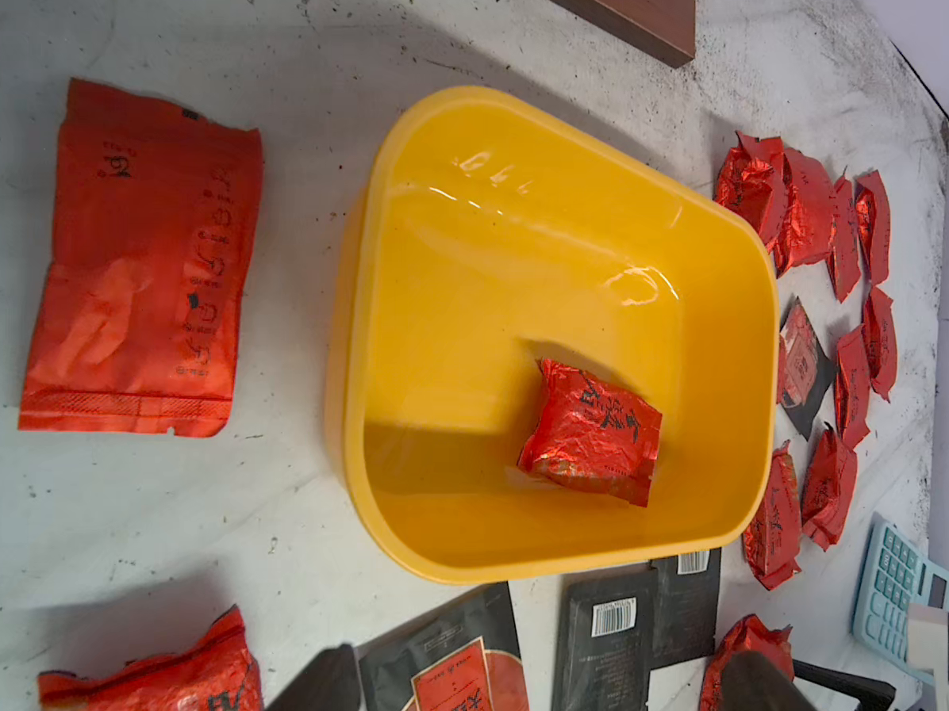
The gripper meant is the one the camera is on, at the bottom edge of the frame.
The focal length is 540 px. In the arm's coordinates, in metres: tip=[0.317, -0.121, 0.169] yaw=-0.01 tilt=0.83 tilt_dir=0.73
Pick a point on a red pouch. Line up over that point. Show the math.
Red pouch: at (155, 208)
Going straight down, the gripper lands at: (307, 532)
Gap right in the image ≈ -0.053 m
Gap up in the image ≈ 0.105 m
Image right, in the arm's axes = (cos(yaw), sin(yaw)) = (cos(-0.01), sin(-0.01)) = (1.000, -0.010)
Image up, in the arm's axes = (-sin(yaw), cos(yaw)) = (0.010, 1.000)
Move = gap right × image right + gap up × image up = -0.053 × (1.000, -0.010) + 0.105 × (0.010, 1.000) = (-0.052, 0.106) m
Target = tip + move = (0.317, -0.121) + (-0.052, 0.106) = (0.265, -0.015) m
Length of the move = √((-0.052)² + 0.106²) = 0.118 m
Lined up already (within 0.02 m)? 0.118 ≥ 0.02, so no
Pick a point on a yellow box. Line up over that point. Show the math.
Yellow box: at (525, 247)
Going straight down, the gripper lands at: (307, 532)
Gap right in the image ≈ 0.100 m
Gap up in the image ≈ 0.122 m
Image right, in the arm's axes = (cos(yaw), sin(yaw)) = (cos(-0.01), sin(-0.01)) = (1.000, -0.010)
Image up, in the arm's axes = (-sin(yaw), cos(yaw)) = (0.010, 1.000)
Move = gap right × image right + gap up × image up = 0.100 × (1.000, -0.010) + 0.122 × (0.010, 1.000) = (0.101, 0.121) m
Target = tip + move = (0.317, -0.121) + (0.101, 0.121) = (0.418, 0.000) m
Length of the move = √(0.101² + 0.121²) = 0.158 m
Lined up already (within 0.02 m)? 0.158 ≥ 0.02, so no
